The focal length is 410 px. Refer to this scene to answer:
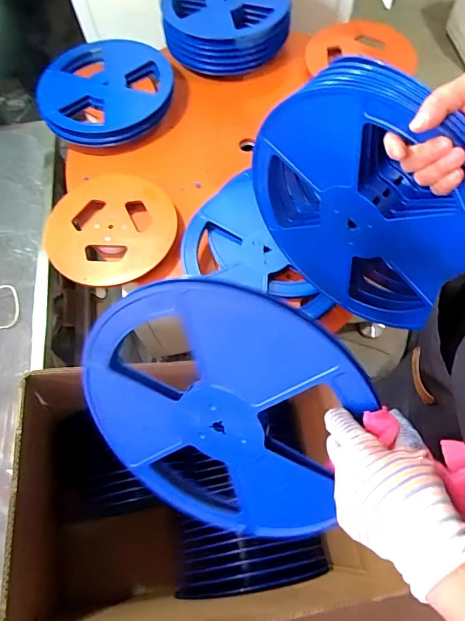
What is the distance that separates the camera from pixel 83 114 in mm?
988

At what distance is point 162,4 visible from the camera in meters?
1.012

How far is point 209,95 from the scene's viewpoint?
1055 mm

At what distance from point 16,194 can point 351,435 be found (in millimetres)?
982

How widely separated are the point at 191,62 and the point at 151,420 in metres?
0.931

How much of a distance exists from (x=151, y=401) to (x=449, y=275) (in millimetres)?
362

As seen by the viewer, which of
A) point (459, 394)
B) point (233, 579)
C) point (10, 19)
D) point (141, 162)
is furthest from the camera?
point (10, 19)

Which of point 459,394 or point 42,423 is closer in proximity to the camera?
point 459,394

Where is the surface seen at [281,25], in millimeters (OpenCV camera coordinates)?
(114, -667, 972)

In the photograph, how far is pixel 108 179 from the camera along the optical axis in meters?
0.887

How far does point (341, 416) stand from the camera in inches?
14.14

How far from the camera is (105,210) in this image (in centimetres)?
87.8

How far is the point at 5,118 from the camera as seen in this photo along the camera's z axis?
170.3 centimetres

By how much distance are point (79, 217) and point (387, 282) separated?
2.056 feet

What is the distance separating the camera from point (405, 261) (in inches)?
19.59

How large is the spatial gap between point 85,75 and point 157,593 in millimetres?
1217

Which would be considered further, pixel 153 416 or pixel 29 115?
pixel 29 115

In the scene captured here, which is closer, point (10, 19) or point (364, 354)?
point (364, 354)

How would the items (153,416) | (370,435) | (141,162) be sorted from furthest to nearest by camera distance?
1. (141,162)
2. (153,416)
3. (370,435)

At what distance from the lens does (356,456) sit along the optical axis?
338 millimetres

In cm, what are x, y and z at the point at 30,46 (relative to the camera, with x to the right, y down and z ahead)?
(-80.9, -105.7, 165.9)

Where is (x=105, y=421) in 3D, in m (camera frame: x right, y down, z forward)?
(-0.150, 0.130, 0.488)

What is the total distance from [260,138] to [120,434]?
403 mm
